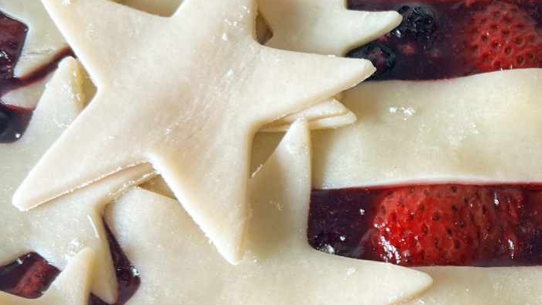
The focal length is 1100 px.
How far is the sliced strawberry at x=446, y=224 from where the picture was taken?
24.5 cm
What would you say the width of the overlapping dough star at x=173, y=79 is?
8.3 cm
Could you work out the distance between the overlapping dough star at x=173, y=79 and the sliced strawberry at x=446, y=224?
6.9 cm
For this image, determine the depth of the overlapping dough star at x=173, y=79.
24.3 cm
